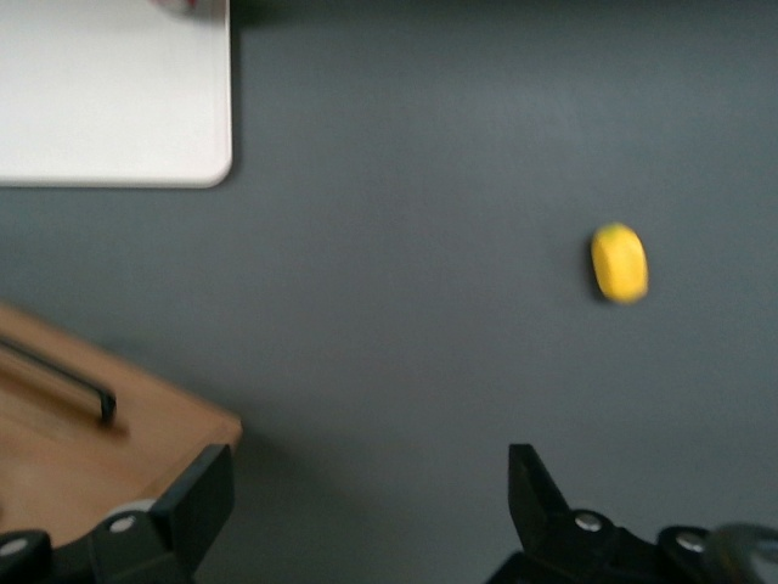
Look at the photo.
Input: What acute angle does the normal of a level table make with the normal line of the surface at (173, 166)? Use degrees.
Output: 0°
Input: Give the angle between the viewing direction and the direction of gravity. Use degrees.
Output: 8°
